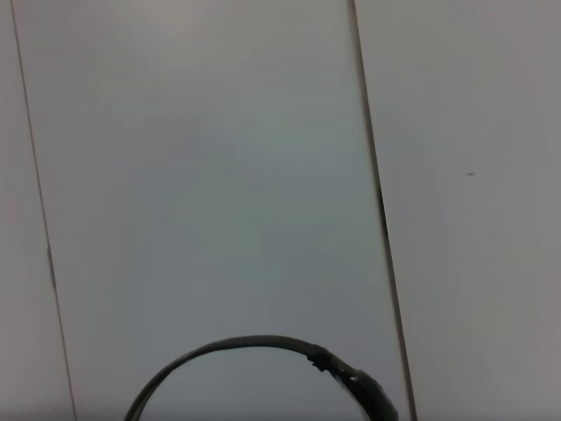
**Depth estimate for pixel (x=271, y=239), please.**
Close to 50.8 cm.

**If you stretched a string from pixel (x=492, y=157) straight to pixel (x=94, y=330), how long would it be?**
Best guess: 45.2 cm.

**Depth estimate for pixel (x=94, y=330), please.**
59.9 cm or so.

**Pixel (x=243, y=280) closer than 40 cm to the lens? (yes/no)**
No

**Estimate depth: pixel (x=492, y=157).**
Roughly 42.8 cm from the viewpoint.

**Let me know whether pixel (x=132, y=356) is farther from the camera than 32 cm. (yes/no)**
Yes

